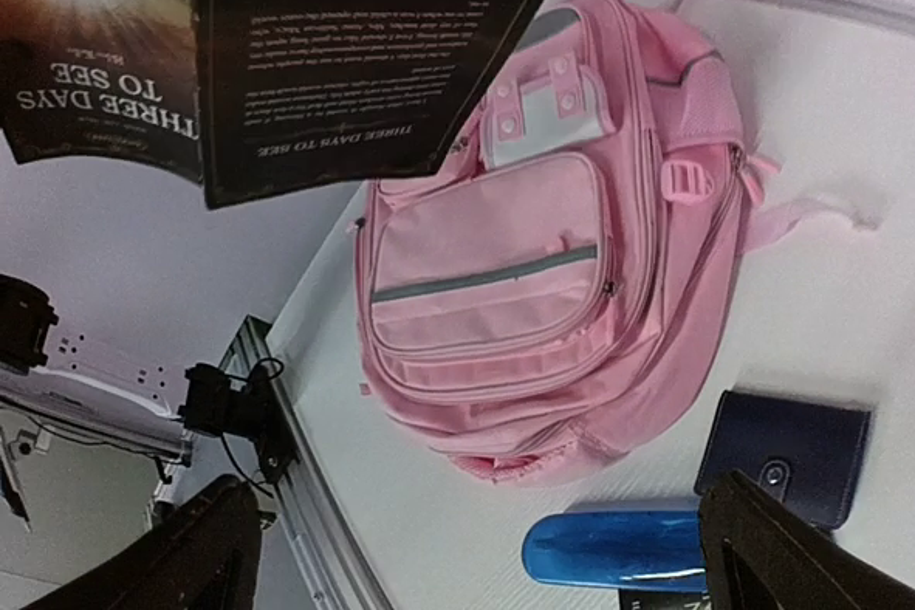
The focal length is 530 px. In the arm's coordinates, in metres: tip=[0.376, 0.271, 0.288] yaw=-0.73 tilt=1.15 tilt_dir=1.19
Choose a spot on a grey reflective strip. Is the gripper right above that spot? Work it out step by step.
Grey reflective strip: at (424, 288)
Going straight down, the gripper lands at: (764, 504)
Gap right in the image ≈ -0.208 m
Gap up in the image ≈ 0.190 m
Image right, in the arm's axes = (cos(yaw), sin(yaw)) = (cos(-0.73), sin(-0.73)) = (0.745, -0.667)
Image up, in the arm's axes = (-sin(yaw), cos(yaw)) = (0.667, 0.745)
Move = gap right × image right + gap up × image up = -0.208 × (0.745, -0.667) + 0.190 × (0.667, 0.745) = (-0.028, 0.280) m
Goal = tip + move = (0.376, 0.271) + (-0.028, 0.280) = (0.348, 0.551) m
Length of the move = √((-0.028)² + 0.280²) = 0.281 m
Lined up (within 0.02 m)? 0.281 ≥ 0.02, so no
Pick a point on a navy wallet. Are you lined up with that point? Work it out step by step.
Navy wallet: at (799, 448)
Going straight down, the gripper lands at: (764, 504)
Gap right in the image ≈ 0.032 m
Gap up in the image ≈ 0.030 m
Image right, in the arm's axes = (cos(yaw), sin(yaw)) = (cos(-0.73), sin(-0.73)) = (0.745, -0.667)
Image up, in the arm's axes = (-sin(yaw), cos(yaw)) = (0.667, 0.745)
Move = gap right × image right + gap up × image up = 0.032 × (0.745, -0.667) + 0.030 × (0.667, 0.745) = (0.044, 0.001) m
Goal = tip + move = (0.376, 0.271) + (0.044, 0.001) = (0.420, 0.272) m
Length of the move = √(0.044² + 0.001²) = 0.044 m
Lined up (within 0.02 m)? 0.044 ≥ 0.02, so no
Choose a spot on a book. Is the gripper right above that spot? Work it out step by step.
Book: at (304, 30)
Going straight down, the gripper lands at: (764, 504)
Gap right in the image ≈ -0.062 m
Gap up in the image ≈ 0.166 m
Image right, in the arm's axes = (cos(yaw), sin(yaw)) = (cos(-0.73), sin(-0.73)) = (0.745, -0.667)
Image up, in the arm's axes = (-sin(yaw), cos(yaw)) = (0.667, 0.745)
Move = gap right × image right + gap up × image up = -0.062 × (0.745, -0.667) + 0.166 × (0.667, 0.745) = (0.065, 0.165) m
Goal = tip + move = (0.376, 0.271) + (0.065, 0.165) = (0.441, 0.436) m
Length of the move = √(0.065² + 0.165²) = 0.177 m
Lined up (within 0.02 m)? 0.177 ≥ 0.02, so no
